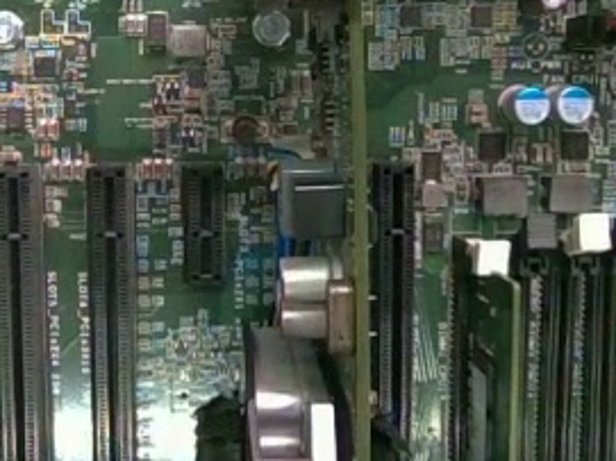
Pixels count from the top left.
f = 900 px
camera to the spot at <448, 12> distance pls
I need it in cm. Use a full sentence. Measured from the camera, the spot at <448, 12> is 19.7 cm away.
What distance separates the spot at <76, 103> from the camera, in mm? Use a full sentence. The range from the camera to the spot at <76, 103> is 192 mm.
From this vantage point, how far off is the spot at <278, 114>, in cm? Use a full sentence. The distance between the lens and the spot at <278, 114> is 19.7 cm.
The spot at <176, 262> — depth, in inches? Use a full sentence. The spot at <176, 262> appears at a camera distance of 7.9 in.
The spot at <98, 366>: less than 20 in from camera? yes
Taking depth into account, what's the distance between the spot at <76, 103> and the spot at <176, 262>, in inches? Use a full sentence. The direct distance between the spot at <76, 103> and the spot at <176, 262> works out to 1.6 in.
